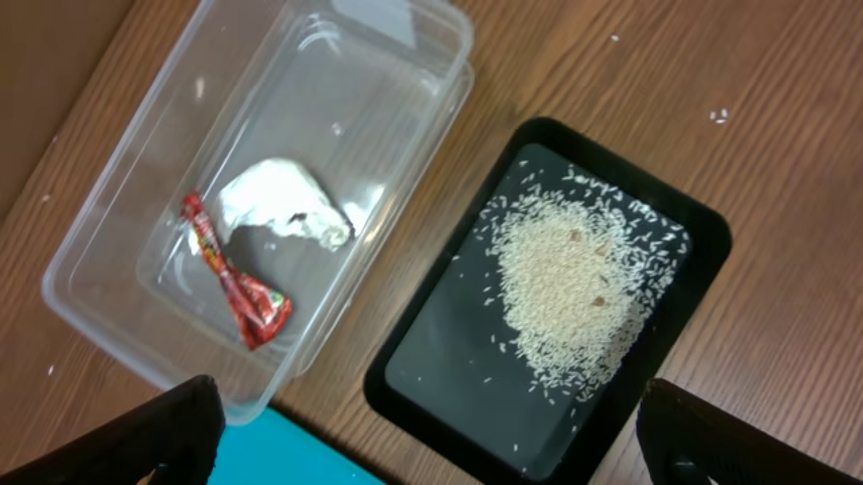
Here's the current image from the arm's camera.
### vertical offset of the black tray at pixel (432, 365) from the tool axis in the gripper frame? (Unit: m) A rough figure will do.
0.19 m down

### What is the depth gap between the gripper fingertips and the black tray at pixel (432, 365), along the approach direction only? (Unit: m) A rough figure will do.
around 0.23 m

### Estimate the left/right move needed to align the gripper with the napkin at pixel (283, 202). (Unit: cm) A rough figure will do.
12 cm to the left

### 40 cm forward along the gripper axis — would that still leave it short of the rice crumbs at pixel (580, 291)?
no

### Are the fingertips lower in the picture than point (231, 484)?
no

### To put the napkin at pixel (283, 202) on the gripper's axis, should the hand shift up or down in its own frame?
down

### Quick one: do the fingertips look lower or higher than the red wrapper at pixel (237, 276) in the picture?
lower

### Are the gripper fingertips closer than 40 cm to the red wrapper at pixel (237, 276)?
yes

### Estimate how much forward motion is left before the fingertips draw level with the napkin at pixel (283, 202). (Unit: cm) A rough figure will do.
around 27 cm

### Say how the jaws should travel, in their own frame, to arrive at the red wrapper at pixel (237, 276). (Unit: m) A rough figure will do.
0.16 m to the left / 0.11 m down / 0.25 m forward

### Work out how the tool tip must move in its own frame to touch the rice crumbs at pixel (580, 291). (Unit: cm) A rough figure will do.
13 cm to the right / 12 cm down / 25 cm forward

